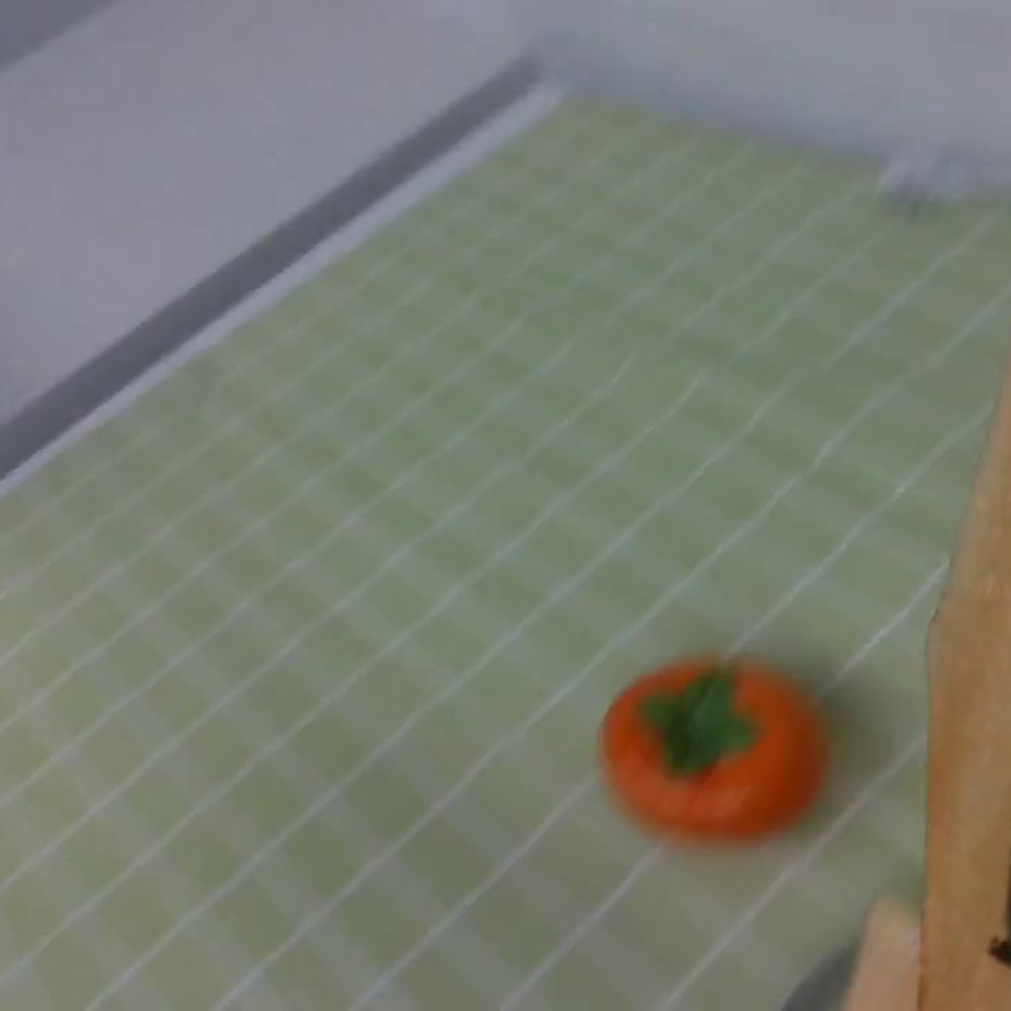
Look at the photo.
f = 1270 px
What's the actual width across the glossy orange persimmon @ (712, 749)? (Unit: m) My estimate is 0.093 m.
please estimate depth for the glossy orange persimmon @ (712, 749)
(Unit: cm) 51.0 cm, roughly.
